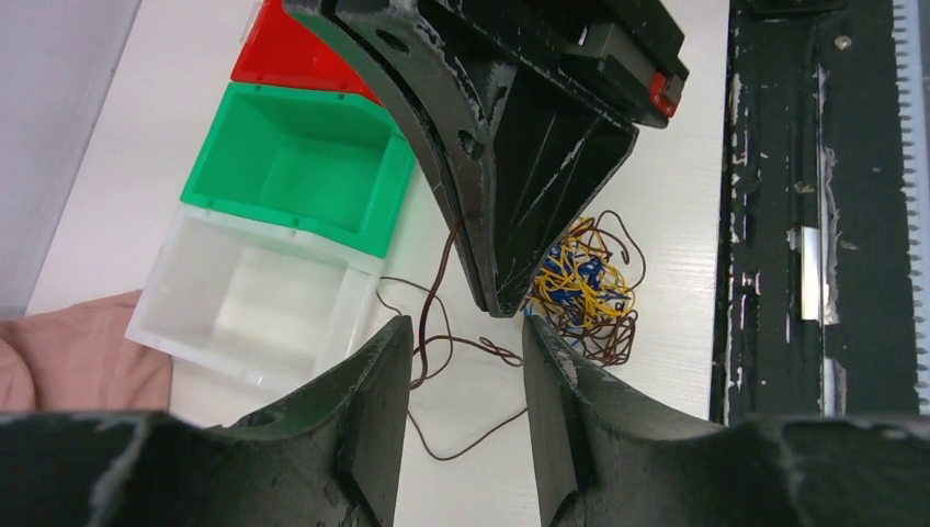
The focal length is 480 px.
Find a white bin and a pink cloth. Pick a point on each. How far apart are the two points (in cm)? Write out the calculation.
White bin: at (253, 307), depth ≈ 45.2 cm
Pink cloth: at (72, 368), depth ≈ 47.4 cm
Offset across the image ≈ 20.5 cm
Depth offset = 47.4 - 45.2 = 2.2 cm
Distance = √(offset across the image² + depth offset²) = √(20.5² + 2.2²) = 20.6 cm
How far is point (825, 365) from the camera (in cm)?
32.3
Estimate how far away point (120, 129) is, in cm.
56.9
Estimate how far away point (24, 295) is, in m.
0.537
